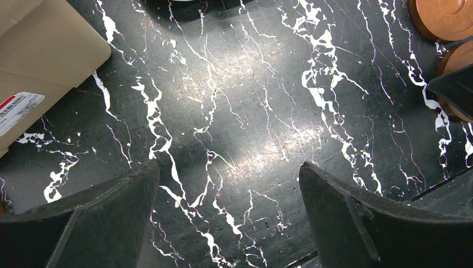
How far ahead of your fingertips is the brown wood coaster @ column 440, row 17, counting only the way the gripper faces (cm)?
22.8 cm

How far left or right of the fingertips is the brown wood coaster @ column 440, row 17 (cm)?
right 26.7 cm

